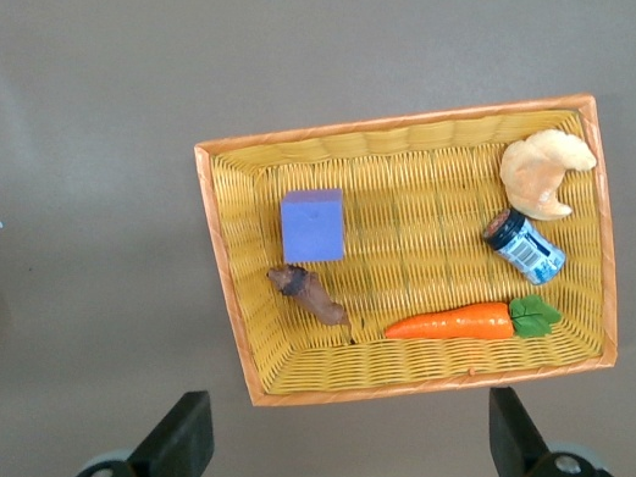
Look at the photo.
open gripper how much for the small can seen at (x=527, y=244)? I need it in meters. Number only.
0.043
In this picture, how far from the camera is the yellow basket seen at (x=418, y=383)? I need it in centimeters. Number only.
50.0
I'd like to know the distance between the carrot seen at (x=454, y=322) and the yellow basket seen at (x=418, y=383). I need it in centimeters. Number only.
7.7
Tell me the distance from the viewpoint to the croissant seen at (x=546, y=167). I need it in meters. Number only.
0.464
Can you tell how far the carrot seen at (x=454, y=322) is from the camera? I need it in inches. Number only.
20.7
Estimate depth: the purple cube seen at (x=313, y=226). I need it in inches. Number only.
18.6
